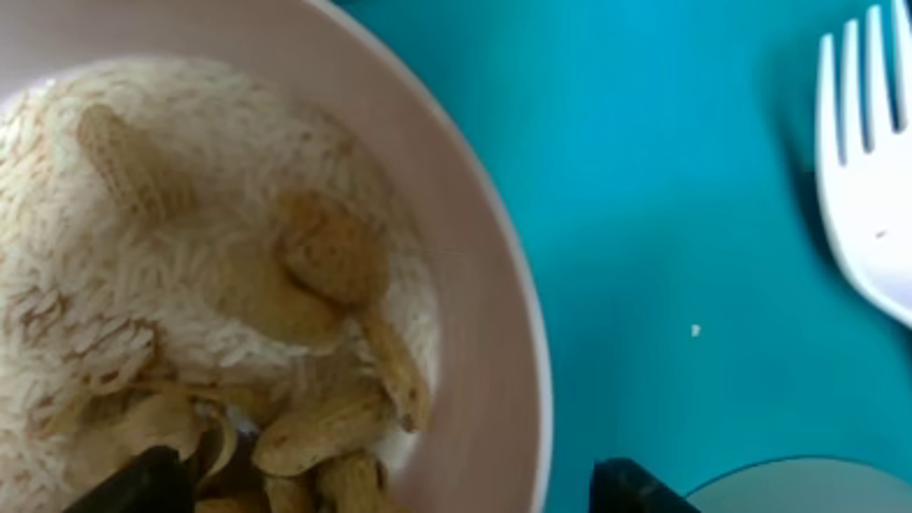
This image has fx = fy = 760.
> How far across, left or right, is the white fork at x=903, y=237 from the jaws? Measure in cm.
8.9 right
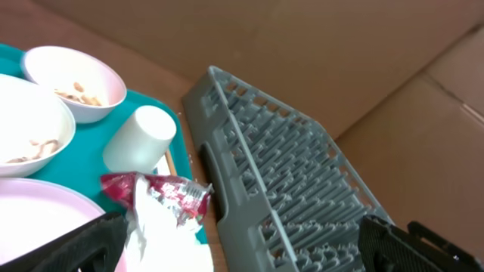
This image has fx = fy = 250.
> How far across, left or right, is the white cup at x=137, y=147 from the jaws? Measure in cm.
13.0 left
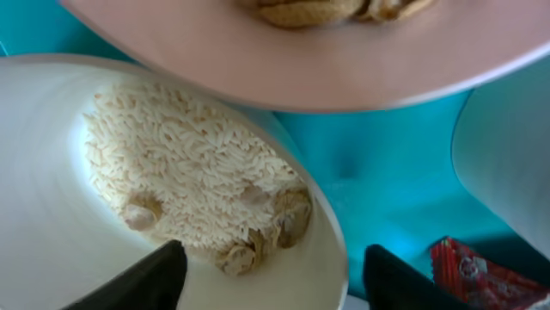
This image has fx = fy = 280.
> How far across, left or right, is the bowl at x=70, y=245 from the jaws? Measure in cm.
8.1 left
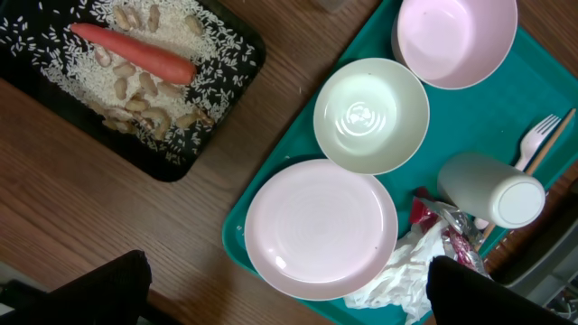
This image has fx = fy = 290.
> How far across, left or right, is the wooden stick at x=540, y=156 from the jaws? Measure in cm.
30.8 right
